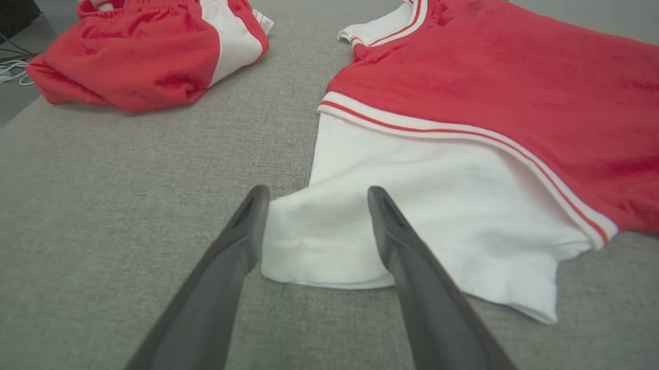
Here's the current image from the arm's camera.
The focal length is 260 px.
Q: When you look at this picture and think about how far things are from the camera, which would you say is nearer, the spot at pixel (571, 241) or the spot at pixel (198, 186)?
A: The spot at pixel (571, 241).
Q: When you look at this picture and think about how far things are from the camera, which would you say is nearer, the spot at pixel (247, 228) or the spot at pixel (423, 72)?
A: The spot at pixel (247, 228).
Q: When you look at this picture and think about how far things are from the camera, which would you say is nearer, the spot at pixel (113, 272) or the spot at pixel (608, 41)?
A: The spot at pixel (113, 272).
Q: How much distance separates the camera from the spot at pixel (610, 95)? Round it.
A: 16 cm.
